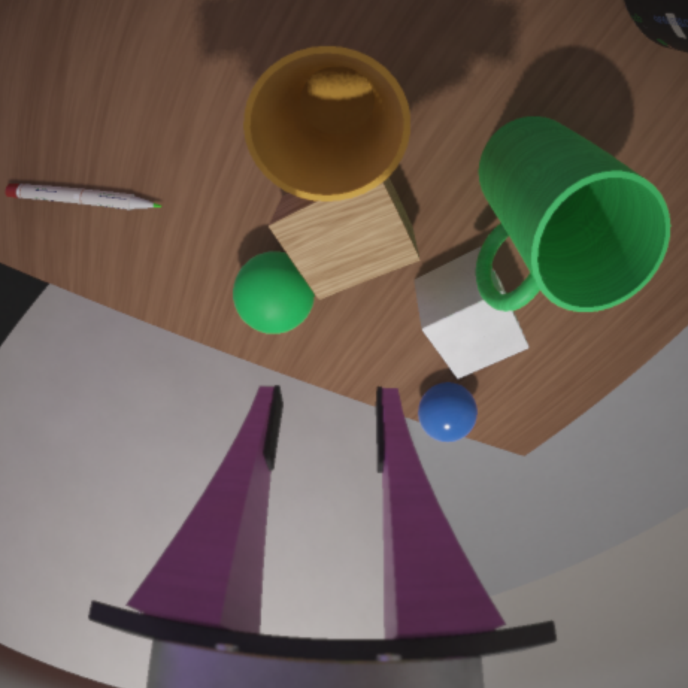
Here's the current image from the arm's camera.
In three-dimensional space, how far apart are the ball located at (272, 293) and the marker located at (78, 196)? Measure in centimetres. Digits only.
16.9
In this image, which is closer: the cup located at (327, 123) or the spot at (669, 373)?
cup located at (327, 123)
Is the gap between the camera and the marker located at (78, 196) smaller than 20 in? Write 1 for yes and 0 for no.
1
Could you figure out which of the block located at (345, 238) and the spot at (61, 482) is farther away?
spot at (61, 482)
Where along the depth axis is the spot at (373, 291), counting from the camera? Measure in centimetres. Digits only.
30.5
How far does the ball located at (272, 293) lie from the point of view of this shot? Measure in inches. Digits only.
9.7
